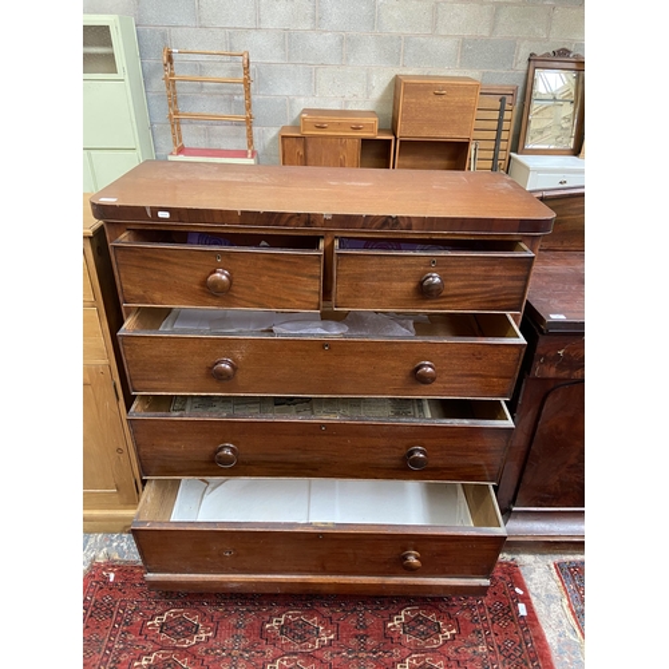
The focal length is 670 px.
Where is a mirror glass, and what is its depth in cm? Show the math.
Pixel: (553, 105)
Edges: (547, 153), (561, 50)
Size in pixels = √((561 − 547)² + (153 − 50)²) = 104 px
True size ≈ 71.0 cm
Depth = focal length × true size / size in pixels = 670 × 71.0 / 104 = 457.4 cm
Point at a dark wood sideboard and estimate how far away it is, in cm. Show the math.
Pixel: (551, 390)
Edges: (541, 539), (565, 192)
Size in pixels = √((565 − 541)² + (539 − 192)²) = 348 px
True size ≈ 111.6 cm
Depth = focal length × true size / size in pixels = 670 × 111.6 / 348 = 214.9 cm
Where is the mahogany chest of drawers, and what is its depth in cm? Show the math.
Pixel: (320, 371)
Edges: (304, 170), (340, 592)
Size in pixels = √((340 − 304)² + (592 − 170)²) = 424 px
True size ≈ 118.8 cm
Depth = focal length × true size / size in pixels = 670 × 118.8 / 424 = 187.7 cm
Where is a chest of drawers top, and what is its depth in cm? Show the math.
Pixel: (324, 201)
Edges: (99, 193), (553, 213)
Size in pixels = √((553 − 99)² + (213 − 193)²) = 454 px
True size ≈ 119.4 cm
Depth = focal length × true size / size in pixels = 670 × 119.4 / 454 = 176.2 cm
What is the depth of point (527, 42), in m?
4.35
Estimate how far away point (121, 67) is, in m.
4.07
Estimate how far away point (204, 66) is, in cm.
438.1
